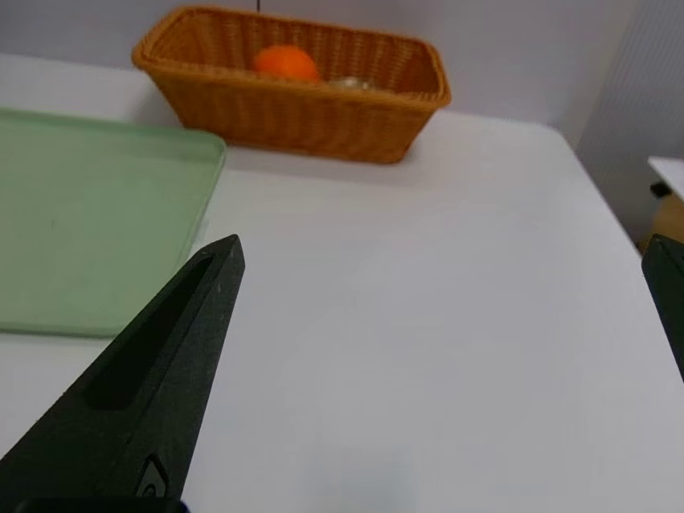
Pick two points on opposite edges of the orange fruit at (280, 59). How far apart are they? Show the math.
Real size ≈ 5.8 cm
Edges: (256, 55), (316, 67)
Apparent size = sqrt((316 - 256)^2 + (67 - 55)^2) = 61 px
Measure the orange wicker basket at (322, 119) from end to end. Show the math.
Real size ≈ 26.6 cm
Edges: (132, 60), (436, 109)
Apparent size = sqrt((436 - 132)^2 + (109 - 60)^2) = 308 px
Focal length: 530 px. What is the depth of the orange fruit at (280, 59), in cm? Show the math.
Depth = focal length * real size / apparent size = 530 * 5.8 / 61 = 50.4 cm
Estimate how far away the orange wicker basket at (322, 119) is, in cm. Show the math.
Depth = focal length * real size / apparent size = 530 * 26.6 / 308 = 45.8 cm
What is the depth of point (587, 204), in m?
0.572
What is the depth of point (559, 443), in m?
0.315
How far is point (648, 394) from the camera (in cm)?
36.0
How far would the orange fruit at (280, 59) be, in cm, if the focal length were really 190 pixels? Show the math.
Depth = focal length * real size / apparent size = 190 * 5.8 / 61 = 18.1 cm
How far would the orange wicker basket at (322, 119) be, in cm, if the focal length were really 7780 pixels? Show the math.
Depth = focal length * real size / apparent size = 7780 * 26.6 / 308 = 671.9 cm
